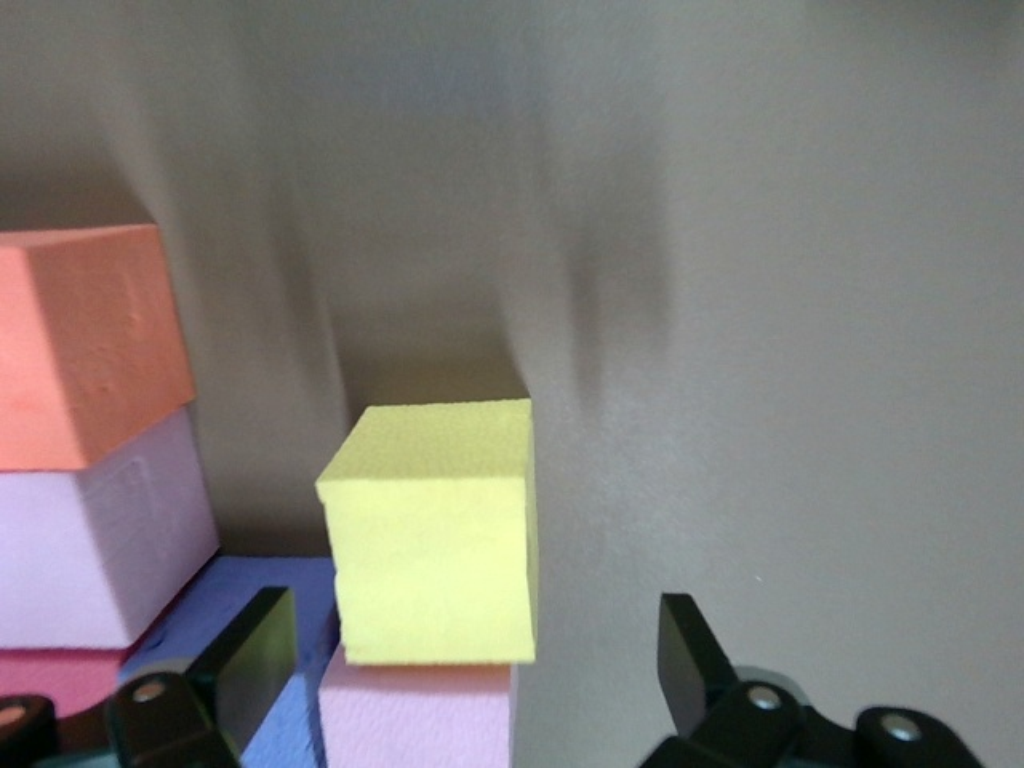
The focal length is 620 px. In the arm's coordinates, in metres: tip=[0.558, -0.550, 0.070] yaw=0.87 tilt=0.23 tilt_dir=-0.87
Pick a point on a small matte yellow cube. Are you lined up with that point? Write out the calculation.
Small matte yellow cube: at (432, 533)
Spot straight below the gripper: (482, 596)
Gap right in the picture ≈ -0.012 m
Gap up in the picture ≈ 0.020 m
Picture right, in the arm's axes = (cos(yaw), sin(yaw)) = (cos(0.87), sin(0.87)) = (0.645, 0.764)
Picture up, in the arm's axes = (-sin(yaw), cos(yaw)) = (-0.764, 0.645)
Move = gap right × picture right + gap up × picture up = -0.012 × (0.645, 0.764) + 0.020 × (-0.764, 0.645) = (-0.023, 0.004) m
Goal = tip + move = (0.558, -0.550) + (-0.023, 0.004) = (0.535, -0.546) m
Distance to move = √((-0.023)² + 0.004²) = 0.023 m
Lined up (within 0.02 m)? 0.023 ≥ 0.02, so no
